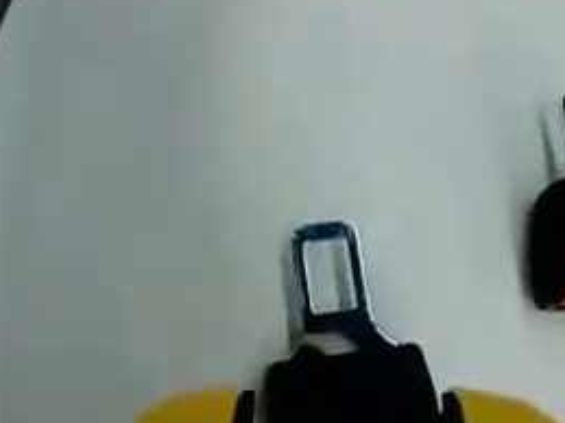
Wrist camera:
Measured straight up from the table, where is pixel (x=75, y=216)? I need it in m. 0.000 meters
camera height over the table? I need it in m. 0.155 meters
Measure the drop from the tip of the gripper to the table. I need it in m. 0.016 meters
